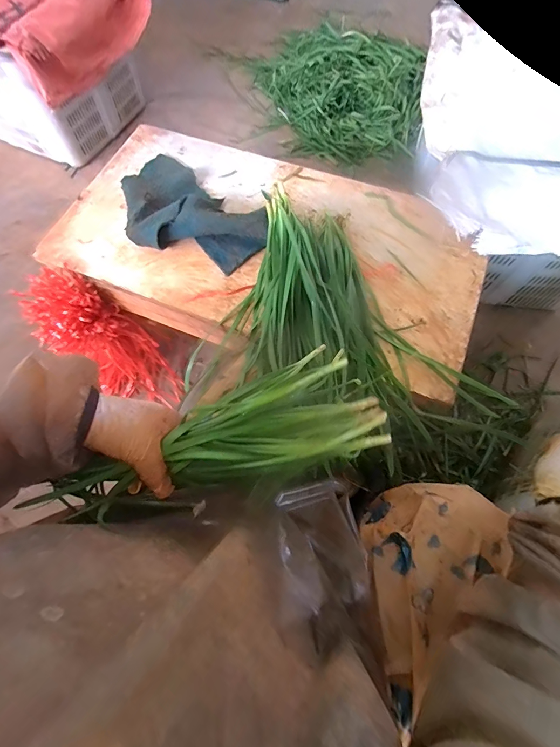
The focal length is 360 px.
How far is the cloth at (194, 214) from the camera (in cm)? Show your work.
Opposite edges: (121, 187), (266, 237)
True span ≈ 28.0 cm
Span in the image = √((266 - 121)² + (237 - 187)²) = 153 px
Distance = focal length · true span / span in the image = 360 · 28.0 / 153 = 65.9 cm
